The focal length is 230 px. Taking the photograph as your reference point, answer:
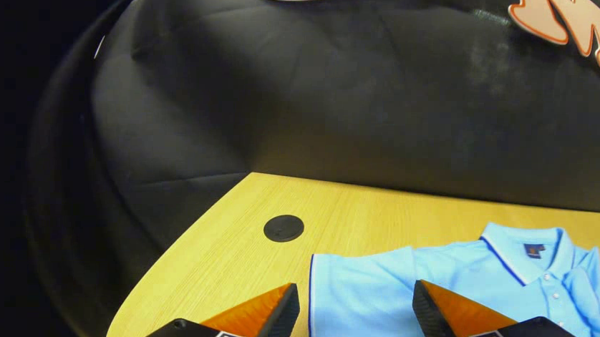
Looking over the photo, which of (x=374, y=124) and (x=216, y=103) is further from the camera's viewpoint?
(x=216, y=103)

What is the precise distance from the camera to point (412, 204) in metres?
0.284

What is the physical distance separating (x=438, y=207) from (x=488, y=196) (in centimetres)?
10.0

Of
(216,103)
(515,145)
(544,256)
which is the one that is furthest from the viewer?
(216,103)

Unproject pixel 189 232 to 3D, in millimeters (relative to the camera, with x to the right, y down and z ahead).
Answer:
(-158, 92, 280)

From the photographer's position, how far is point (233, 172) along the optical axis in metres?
0.414

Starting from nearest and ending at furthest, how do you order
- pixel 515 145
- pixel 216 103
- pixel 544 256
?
pixel 544 256
pixel 515 145
pixel 216 103

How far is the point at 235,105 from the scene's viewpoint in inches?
13.33

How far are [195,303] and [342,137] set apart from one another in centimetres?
29.1

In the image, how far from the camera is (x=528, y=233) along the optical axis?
0.174 metres

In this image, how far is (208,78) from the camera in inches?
12.87

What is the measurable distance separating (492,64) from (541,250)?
0.278 m

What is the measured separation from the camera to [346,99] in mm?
276

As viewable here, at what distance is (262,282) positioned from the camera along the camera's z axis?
200 millimetres

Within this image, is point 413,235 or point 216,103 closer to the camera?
point 413,235

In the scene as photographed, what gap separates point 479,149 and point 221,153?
410mm

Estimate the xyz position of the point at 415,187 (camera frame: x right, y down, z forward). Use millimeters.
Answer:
(171, 30, 308)

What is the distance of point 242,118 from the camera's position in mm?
348

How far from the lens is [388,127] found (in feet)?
0.902

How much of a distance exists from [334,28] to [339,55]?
0.041m

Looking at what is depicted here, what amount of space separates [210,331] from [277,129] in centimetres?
30.2

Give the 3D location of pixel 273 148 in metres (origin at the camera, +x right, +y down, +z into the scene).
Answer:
(-0.043, -0.036, 0.361)

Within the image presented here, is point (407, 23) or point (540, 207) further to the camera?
point (540, 207)
